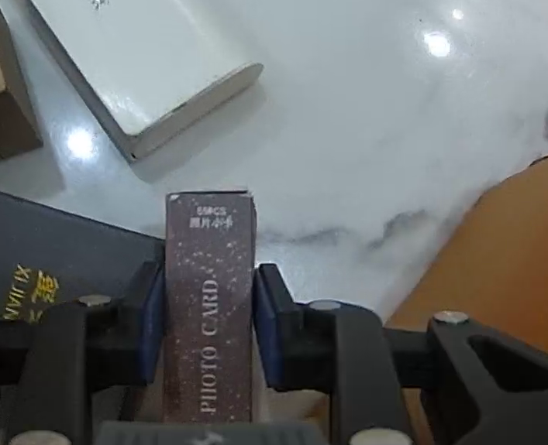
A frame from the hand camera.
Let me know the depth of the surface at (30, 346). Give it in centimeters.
That's 8.2 centimeters.

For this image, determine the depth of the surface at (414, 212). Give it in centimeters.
I'd estimate 22.1 centimeters.

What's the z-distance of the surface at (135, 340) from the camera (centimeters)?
Around 9.2 centimeters.

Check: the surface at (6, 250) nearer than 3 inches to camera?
No

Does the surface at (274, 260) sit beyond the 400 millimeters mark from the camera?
No

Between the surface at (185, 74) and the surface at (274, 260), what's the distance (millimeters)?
Best guess: 73 millimeters.

